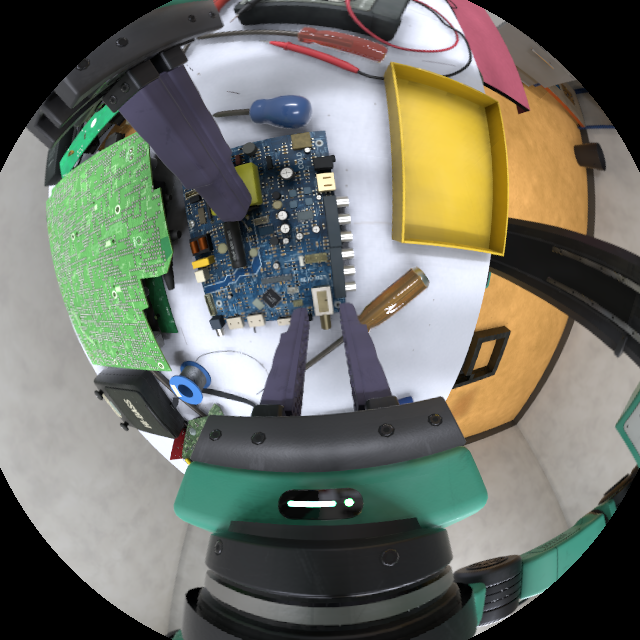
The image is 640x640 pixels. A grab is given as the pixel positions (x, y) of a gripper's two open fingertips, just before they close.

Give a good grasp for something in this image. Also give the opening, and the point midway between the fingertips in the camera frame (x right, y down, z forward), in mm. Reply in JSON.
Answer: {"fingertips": [[234, 127], [332, 112]], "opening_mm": 77, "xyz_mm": [-29, -154, 107]}

